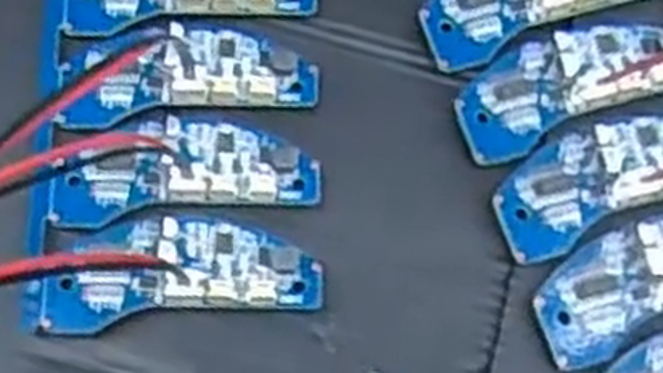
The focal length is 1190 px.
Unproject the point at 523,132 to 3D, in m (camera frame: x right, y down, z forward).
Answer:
(0.047, -0.013, 0.299)

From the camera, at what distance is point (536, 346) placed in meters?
0.284

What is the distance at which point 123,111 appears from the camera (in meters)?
0.292

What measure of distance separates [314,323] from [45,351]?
64mm

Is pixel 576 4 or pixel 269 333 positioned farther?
pixel 576 4

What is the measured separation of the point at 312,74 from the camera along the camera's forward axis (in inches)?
11.87

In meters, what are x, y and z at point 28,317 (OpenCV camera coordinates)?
(-0.071, 0.031, 0.272)

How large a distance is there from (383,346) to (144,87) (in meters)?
0.087

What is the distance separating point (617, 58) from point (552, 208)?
0.143ft

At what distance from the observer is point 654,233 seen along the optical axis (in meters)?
0.292

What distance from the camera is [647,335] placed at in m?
0.282

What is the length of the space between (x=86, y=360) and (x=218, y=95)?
73 millimetres

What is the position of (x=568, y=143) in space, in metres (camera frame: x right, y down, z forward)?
(0.057, -0.011, 0.298)

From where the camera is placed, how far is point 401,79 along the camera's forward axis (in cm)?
30.3

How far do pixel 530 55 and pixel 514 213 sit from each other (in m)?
0.043

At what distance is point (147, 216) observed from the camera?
11.18 inches

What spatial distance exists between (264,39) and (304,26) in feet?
0.038

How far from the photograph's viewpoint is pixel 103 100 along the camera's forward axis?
292mm

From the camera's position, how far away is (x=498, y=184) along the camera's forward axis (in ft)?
0.965
